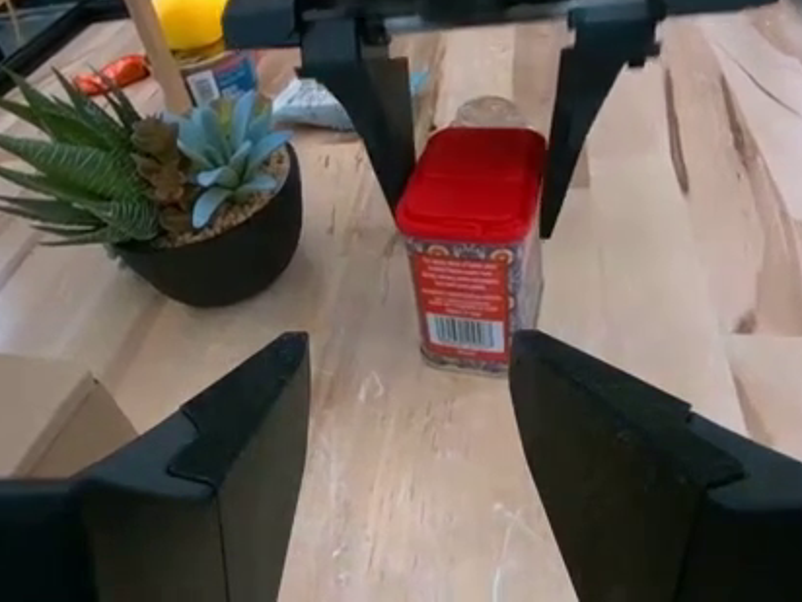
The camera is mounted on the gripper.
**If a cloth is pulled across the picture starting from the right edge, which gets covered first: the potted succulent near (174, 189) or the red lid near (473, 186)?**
the red lid

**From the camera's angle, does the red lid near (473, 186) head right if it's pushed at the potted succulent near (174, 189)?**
no

